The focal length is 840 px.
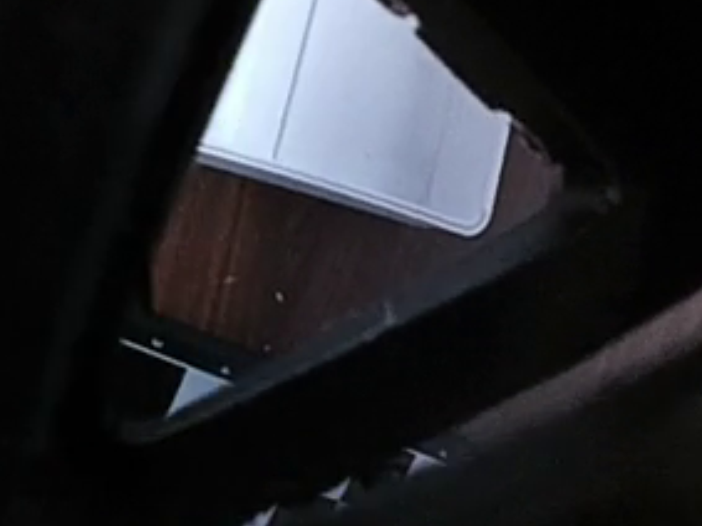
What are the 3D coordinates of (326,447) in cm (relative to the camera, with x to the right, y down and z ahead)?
(-0.2, 1.6, 7.1)

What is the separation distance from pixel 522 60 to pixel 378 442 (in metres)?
0.034

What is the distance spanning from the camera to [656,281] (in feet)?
0.242

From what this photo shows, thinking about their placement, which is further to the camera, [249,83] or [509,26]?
[249,83]

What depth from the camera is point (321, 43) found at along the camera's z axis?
1.126ft

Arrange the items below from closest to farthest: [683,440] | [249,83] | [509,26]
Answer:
[683,440] → [509,26] → [249,83]

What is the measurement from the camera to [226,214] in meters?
0.333

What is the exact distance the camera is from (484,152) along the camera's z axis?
35.9 cm

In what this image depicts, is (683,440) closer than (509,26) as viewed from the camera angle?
Yes

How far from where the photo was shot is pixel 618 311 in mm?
74

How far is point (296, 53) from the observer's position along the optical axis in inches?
13.28

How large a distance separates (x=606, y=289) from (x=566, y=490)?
42mm

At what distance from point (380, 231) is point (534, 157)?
103mm

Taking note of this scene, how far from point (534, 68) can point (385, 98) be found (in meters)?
0.302

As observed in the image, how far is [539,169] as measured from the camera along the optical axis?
428 mm

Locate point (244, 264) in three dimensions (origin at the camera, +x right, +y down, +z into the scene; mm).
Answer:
(-43, 0, 341)

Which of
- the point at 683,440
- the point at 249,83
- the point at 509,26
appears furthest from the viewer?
the point at 249,83

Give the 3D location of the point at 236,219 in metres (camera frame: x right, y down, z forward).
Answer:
(-0.046, -0.017, 0.336)

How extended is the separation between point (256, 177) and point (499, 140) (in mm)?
107

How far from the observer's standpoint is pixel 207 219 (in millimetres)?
329

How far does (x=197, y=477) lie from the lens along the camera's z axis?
0.228 ft

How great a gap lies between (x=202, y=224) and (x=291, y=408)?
0.264 m
